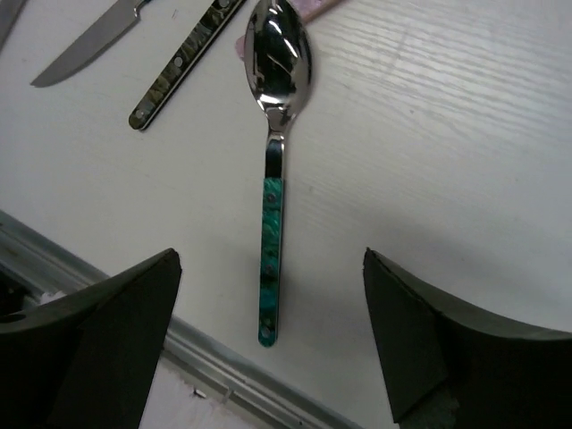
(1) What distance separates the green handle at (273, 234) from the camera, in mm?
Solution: 221 millimetres
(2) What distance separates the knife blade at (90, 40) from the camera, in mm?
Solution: 246 millimetres
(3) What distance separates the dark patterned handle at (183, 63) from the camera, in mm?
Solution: 221 millimetres
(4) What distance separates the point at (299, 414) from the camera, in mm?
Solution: 251 millimetres
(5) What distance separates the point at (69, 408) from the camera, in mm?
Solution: 76 millimetres
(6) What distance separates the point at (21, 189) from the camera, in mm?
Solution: 300 millimetres
